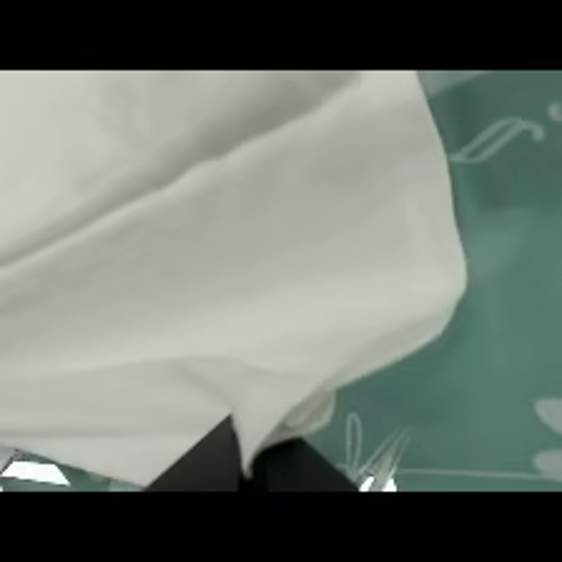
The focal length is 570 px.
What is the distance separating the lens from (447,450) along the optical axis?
9.47 inches

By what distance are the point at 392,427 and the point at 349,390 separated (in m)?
0.024

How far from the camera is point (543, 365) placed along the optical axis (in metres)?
0.205

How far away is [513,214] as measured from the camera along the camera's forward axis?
0.193 meters

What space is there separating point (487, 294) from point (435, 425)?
0.206 ft

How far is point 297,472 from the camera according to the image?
140 millimetres

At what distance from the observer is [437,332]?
0.732ft

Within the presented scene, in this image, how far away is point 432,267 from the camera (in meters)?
0.212

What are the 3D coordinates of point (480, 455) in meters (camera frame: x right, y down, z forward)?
(0.095, 0.058, 0.232)

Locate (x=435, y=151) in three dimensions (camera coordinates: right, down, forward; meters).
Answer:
(0.067, -0.056, 0.201)

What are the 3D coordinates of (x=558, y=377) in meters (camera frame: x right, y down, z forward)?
(0.111, 0.023, 0.203)

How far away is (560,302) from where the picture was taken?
0.638 ft

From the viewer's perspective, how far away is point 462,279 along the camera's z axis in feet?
0.692

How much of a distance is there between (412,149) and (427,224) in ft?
0.089

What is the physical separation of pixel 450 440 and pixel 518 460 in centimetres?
2.6

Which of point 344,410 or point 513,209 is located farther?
point 344,410

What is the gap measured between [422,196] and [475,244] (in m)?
0.025

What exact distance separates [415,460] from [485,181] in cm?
12.3

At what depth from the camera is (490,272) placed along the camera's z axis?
0.205m
